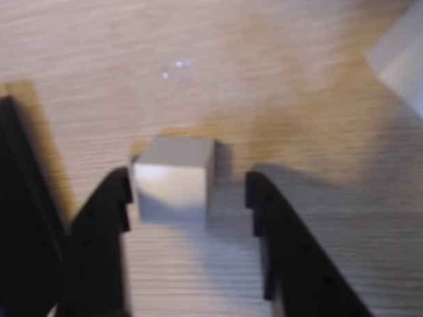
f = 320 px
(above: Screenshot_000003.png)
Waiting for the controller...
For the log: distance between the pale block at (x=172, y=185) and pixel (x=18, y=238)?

The straight-line distance between the pale block at (x=172, y=185) and pixel (x=18, y=238) is 106 millimeters.

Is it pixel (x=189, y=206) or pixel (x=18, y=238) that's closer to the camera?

Out of pixel (x=189, y=206) and pixel (x=18, y=238), closest to the camera is pixel (x=189, y=206).

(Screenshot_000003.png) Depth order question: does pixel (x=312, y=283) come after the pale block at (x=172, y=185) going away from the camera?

No.

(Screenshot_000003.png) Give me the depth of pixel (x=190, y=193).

Pixel (x=190, y=193) has a depth from the camera of 118 millimeters.

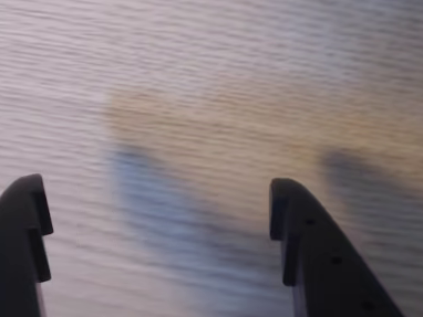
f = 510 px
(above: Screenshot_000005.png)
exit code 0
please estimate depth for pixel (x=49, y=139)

Pixel (x=49, y=139) is at a depth of 185 millimeters.

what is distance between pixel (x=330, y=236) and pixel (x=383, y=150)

The distance of pixel (x=330, y=236) from pixel (x=383, y=150) is about 92 millimeters.

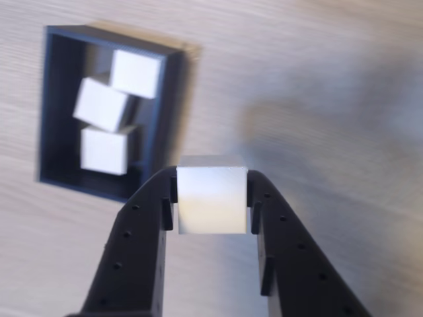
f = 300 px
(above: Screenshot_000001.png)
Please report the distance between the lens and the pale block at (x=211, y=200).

Relative to the camera, the pale block at (x=211, y=200) sits at a depth of 121 millimeters.

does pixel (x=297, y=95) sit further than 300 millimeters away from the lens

No.

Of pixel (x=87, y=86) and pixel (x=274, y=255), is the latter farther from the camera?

No.

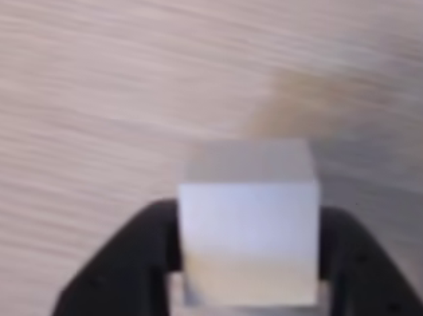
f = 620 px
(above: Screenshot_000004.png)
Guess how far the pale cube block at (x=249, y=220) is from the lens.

Relative to the camera, the pale cube block at (x=249, y=220) sits at a depth of 120 millimeters.

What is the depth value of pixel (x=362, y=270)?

Looking through the camera, pixel (x=362, y=270) is about 106 millimeters away.

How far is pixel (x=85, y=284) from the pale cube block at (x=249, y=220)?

The actual distance between pixel (x=85, y=284) and the pale cube block at (x=249, y=220) is close to 35 millimeters.

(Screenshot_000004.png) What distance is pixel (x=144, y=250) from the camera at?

Pixel (x=144, y=250) lies at roughly 113 millimeters from the camera.

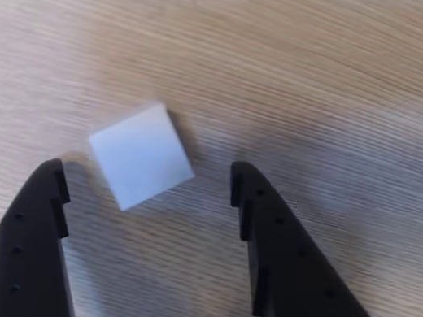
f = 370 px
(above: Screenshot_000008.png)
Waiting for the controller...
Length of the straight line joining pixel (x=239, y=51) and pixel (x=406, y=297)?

Pixel (x=239, y=51) and pixel (x=406, y=297) are 166 millimeters apart.

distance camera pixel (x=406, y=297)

Relative to the camera, pixel (x=406, y=297) sits at a depth of 177 millimeters.

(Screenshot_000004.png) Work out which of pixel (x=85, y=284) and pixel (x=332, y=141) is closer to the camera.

Of pixel (x=85, y=284) and pixel (x=332, y=141), the camera is closer to pixel (x=85, y=284).

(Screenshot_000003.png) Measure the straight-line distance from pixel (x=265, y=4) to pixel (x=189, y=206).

The vector from pixel (x=265, y=4) to pixel (x=189, y=206) has a length of 85 millimeters.

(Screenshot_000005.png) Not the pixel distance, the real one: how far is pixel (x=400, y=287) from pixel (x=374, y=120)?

The distance from pixel (x=400, y=287) to pixel (x=374, y=120) is 70 millimeters.

